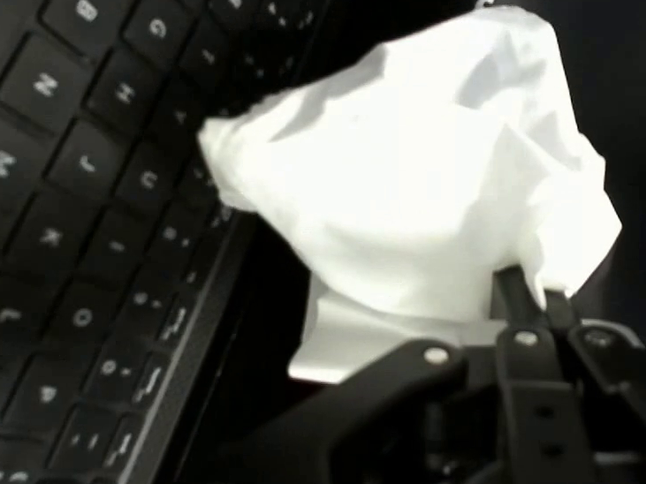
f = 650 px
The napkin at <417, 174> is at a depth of 160 mm.
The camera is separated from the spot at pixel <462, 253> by 161 mm.
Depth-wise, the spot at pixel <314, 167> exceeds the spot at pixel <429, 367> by 50 mm.
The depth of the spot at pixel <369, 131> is 163 mm.
